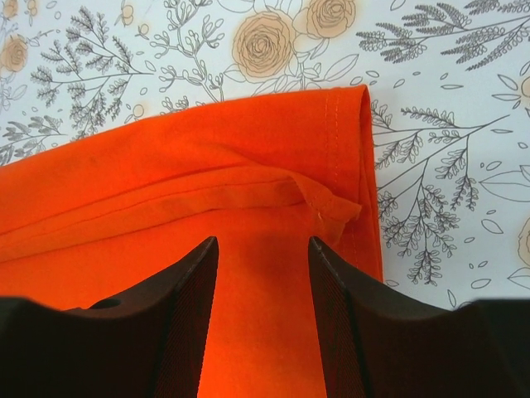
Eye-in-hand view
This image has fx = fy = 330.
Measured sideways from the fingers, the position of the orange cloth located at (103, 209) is 10.7 cm to the left.
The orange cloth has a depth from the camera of 21.6 cm.
